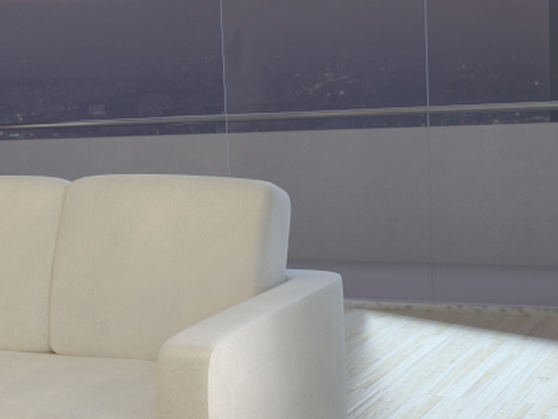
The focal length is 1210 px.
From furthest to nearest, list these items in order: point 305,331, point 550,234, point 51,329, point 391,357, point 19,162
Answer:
point 19,162, point 550,234, point 391,357, point 51,329, point 305,331

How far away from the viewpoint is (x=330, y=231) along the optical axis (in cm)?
576

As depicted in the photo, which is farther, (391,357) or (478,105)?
(478,105)

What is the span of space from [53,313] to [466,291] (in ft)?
8.75

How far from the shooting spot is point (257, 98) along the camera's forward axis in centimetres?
583

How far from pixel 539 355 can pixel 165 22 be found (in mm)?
7148

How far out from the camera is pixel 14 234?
3.39m

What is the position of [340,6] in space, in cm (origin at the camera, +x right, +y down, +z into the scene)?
(27, -93, 561)

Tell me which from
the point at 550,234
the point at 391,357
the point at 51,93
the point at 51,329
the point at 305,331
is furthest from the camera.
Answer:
the point at 51,93

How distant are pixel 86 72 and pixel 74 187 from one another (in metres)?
7.78

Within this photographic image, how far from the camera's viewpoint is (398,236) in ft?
18.5

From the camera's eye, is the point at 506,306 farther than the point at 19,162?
No

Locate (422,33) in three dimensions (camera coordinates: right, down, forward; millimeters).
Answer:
(624, -776, 5480)

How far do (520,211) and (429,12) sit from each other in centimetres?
96

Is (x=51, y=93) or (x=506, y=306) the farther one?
(x=51, y=93)

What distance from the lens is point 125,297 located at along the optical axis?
3195 millimetres

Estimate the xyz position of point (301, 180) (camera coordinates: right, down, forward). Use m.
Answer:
(0.10, -0.14, 5.79)

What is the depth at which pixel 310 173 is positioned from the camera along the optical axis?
5.77 meters

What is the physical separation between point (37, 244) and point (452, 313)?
2.63 meters

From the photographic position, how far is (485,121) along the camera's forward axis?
213 inches

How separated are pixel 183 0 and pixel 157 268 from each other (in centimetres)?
830

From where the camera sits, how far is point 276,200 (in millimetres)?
3180

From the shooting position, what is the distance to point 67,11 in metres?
10.9
